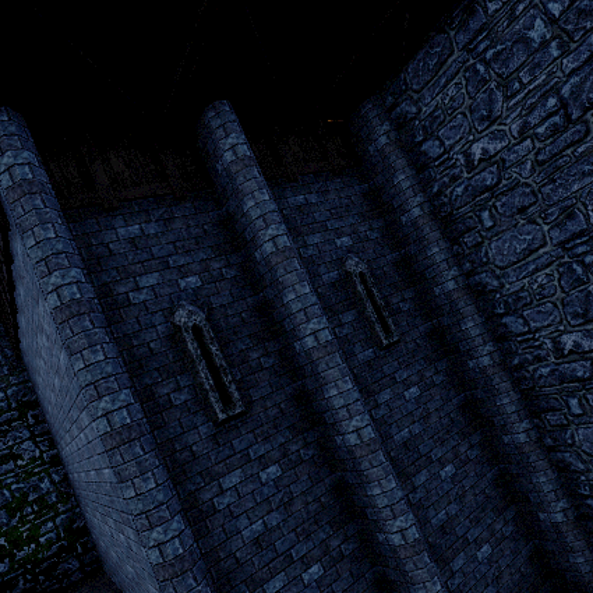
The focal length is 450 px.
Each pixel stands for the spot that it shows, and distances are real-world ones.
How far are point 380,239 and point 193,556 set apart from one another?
6506 mm

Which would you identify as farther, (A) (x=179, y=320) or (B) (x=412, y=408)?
(B) (x=412, y=408)

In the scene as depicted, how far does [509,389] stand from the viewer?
814 centimetres

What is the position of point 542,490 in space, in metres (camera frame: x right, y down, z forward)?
(4.35, 3.48, 7.94)

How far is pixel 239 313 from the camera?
267 inches

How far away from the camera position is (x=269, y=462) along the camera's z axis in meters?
6.17

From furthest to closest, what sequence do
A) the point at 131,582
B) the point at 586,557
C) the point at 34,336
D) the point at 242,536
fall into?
the point at 586,557 → the point at 34,336 → the point at 131,582 → the point at 242,536

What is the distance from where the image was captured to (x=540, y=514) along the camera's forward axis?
804 cm

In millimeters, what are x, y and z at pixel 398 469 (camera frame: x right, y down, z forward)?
(1673, 2885, 7262)

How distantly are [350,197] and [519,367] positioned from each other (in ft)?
14.4

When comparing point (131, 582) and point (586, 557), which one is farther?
point (586, 557)

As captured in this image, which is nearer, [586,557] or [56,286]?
[56,286]

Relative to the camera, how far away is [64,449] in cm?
890

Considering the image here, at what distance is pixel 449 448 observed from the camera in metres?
8.01

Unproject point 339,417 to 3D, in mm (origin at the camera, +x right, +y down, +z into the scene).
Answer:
(602, 1746, 6266)

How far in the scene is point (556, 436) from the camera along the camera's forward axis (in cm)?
789

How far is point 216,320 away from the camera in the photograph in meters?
6.55

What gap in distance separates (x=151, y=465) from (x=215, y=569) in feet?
6.11

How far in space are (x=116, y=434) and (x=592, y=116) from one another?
7342 mm

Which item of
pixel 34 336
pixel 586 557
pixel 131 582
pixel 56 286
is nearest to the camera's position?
pixel 56 286

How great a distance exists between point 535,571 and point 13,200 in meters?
10.2

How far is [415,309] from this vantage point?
28.8ft

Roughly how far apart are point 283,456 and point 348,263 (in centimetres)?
367
